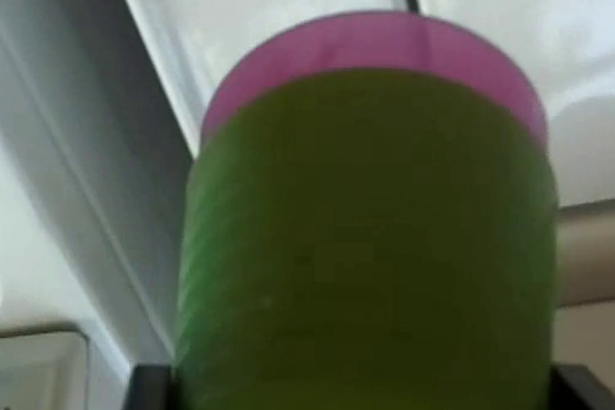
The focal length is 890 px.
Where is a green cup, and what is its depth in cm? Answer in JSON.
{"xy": [369, 239], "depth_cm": 14.8}
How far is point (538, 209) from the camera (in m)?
0.16
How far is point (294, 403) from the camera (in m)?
0.14
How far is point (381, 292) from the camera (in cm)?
14.4
